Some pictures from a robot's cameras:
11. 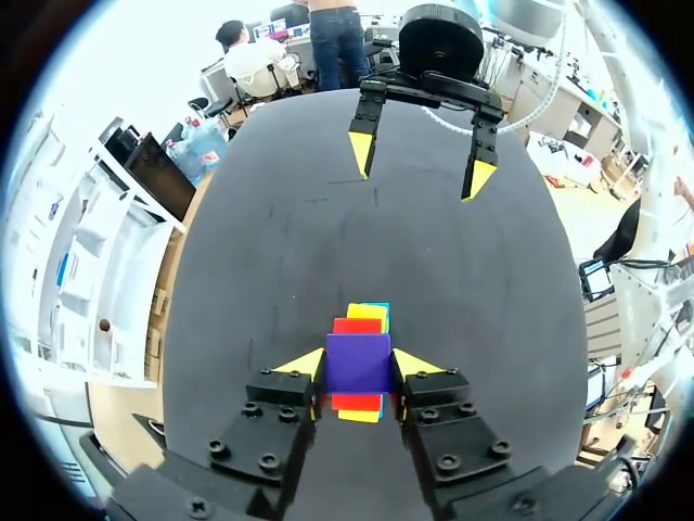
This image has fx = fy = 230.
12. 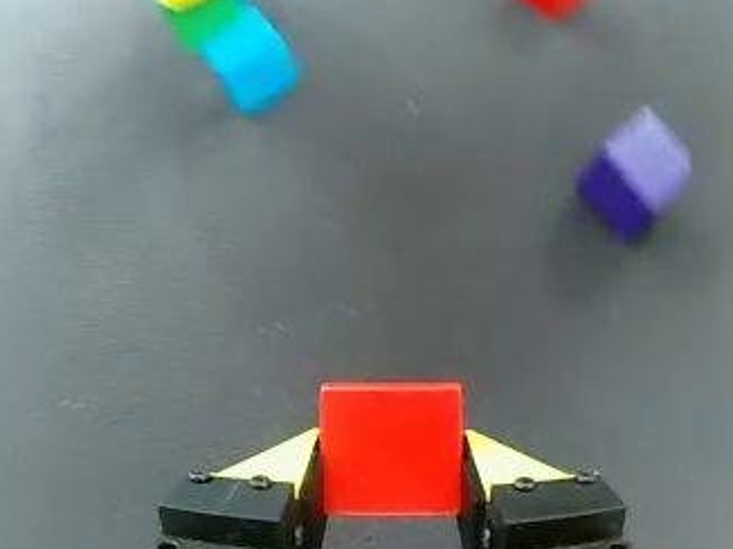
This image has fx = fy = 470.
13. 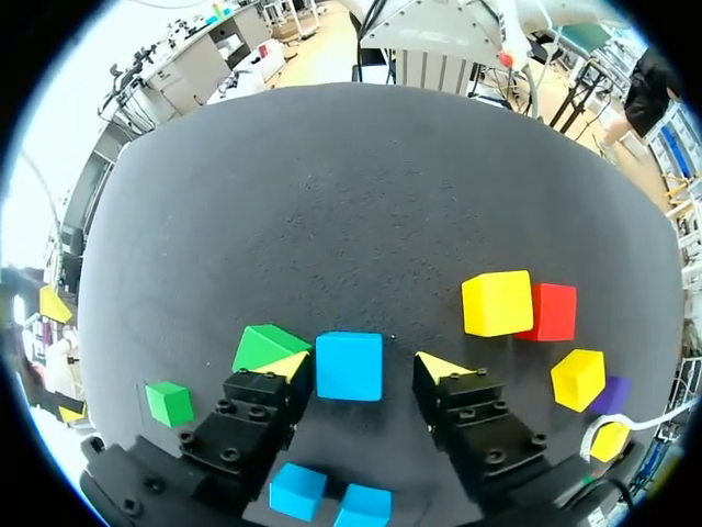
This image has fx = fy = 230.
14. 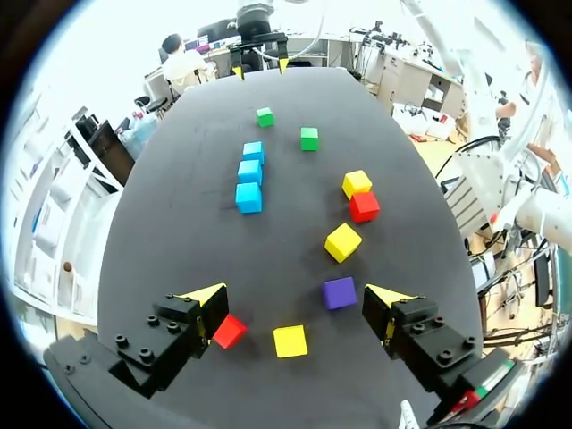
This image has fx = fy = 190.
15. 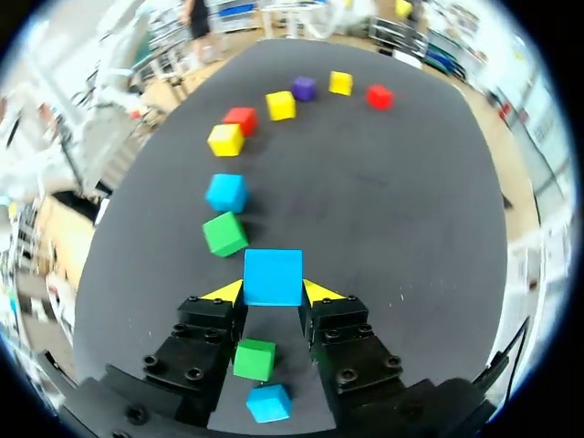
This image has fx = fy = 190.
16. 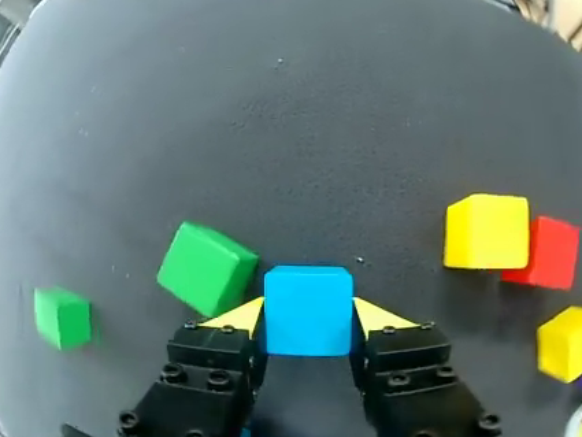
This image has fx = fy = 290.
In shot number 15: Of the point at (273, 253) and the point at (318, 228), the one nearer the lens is the point at (273, 253).
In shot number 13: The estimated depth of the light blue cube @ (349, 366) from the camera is 10 cm.
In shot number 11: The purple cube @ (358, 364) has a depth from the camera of 10 cm.
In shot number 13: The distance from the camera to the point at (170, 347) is 14 cm.
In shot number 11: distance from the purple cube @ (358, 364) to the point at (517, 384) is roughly 25 cm
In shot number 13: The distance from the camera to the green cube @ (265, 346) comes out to 10 cm.
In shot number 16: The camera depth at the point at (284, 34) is 15 cm.
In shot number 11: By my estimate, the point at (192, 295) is 29 cm from the camera.
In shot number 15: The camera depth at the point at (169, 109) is 168 cm.
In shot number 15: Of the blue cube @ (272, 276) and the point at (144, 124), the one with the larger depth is the point at (144, 124).
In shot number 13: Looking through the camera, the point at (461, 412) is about 6 cm away.
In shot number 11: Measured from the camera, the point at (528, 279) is 26 cm away.
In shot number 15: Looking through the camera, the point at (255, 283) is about 9 cm away.
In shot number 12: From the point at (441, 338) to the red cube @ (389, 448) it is 8 cm.
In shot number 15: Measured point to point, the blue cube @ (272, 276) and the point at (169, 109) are 234 cm apart.
